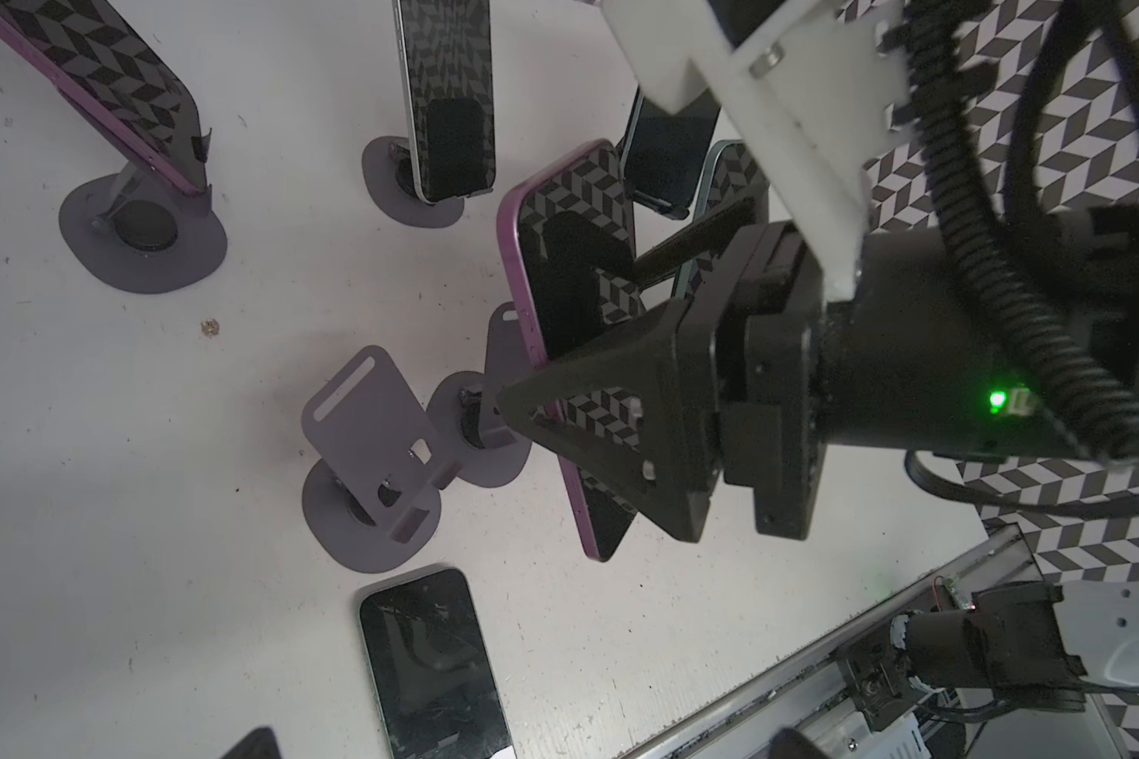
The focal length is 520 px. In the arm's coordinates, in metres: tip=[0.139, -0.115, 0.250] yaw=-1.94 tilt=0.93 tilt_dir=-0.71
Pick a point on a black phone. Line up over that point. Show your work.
Black phone: pixel (438, 716)
Where the gripper would land: (332, 695)
Error right in the image ≈ 0.063 m
Error up in the image ≈ -0.012 m
Image right, in the arm's axes = (cos(yaw), sin(yaw)) = (cos(-1.94), sin(-1.94)) = (-0.361, -0.933)
Image up, in the arm's axes = (-sin(yaw), cos(yaw)) = (0.933, -0.361)
Move = error right × image right + error up × image up = 0.063 × (-0.361, -0.933) + (-0.012) × (0.933, -0.361) = (-0.034, -0.054) m
Goal = tip + move = (0.139, -0.115) + (-0.034, -0.054) = (0.105, -0.169) m
Length of the move = √((-0.034)² + (-0.054)²) = 0.064 m
Already lined up (within 0.02 m)? 0.064 ≥ 0.02, so no
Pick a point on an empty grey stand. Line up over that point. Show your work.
Empty grey stand: pixel (372, 463)
Where the gripper would land: (332, 695)
Error right in the image ≈ -0.003 m
Error up in the image ≈ 0.104 m
Image right, in the arm's axes = (cos(yaw), sin(yaw)) = (cos(-1.94), sin(-1.94)) = (-0.361, -0.933)
Image up, in the arm's axes = (-sin(yaw), cos(yaw)) = (0.933, -0.361)
Move = error right × image right + error up × image up = -0.003 × (-0.361, -0.933) + 0.104 × (0.933, -0.361) = (0.098, -0.035) m
Goal = tip + move = (0.139, -0.115) + (0.098, -0.035) = (0.237, -0.150) m
Length of the move = √(0.098² + (-0.035)²) = 0.104 m
Already lined up (within 0.02 m)? 0.104 ≥ 0.02, so no
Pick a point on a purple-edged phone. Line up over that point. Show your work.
Purple-edged phone: pixel (568, 305)
Where the gripper would land: (332, 695)
Error right in the image ≈ 0.038 m
Error up in the image ≈ 0.121 m
Image right, in the arm's axes = (cos(yaw), sin(yaw)) = (cos(-1.94), sin(-1.94)) = (-0.361, -0.933)
Image up, in the arm's axes = (-sin(yaw), cos(yaw)) = (0.933, -0.361)
Move = error right × image right + error up × image up = 0.038 × (-0.361, -0.933) + 0.121 × (0.933, -0.361) = (0.099, -0.079) m
Goal = tip + move = (0.139, -0.115) + (0.099, -0.079) = (0.238, -0.194) m
Length of the move = √(0.099² + (-0.079)²) = 0.127 m
Already lined up (within 0.02 m)? 0.127 ≥ 0.02, so no
